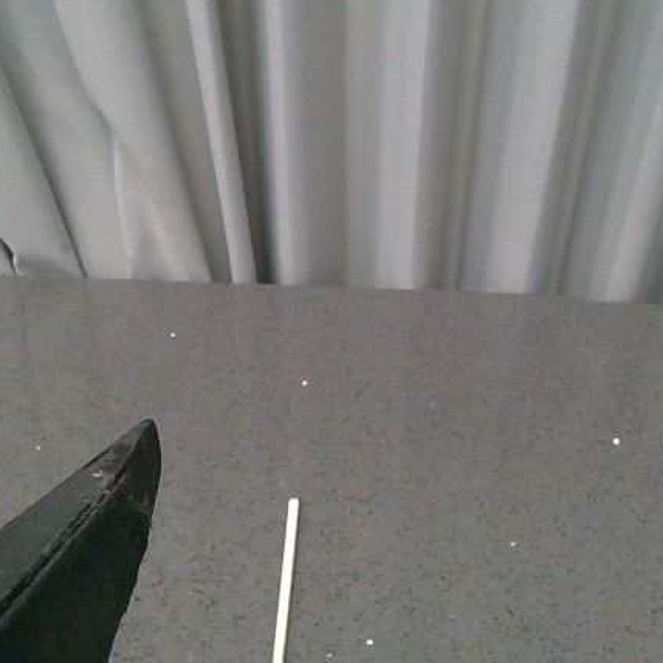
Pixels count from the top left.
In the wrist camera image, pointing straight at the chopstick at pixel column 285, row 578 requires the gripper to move down.
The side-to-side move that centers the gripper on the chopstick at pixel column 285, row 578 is 5.0 cm to the left.
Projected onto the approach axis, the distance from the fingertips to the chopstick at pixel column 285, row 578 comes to 17.4 cm.
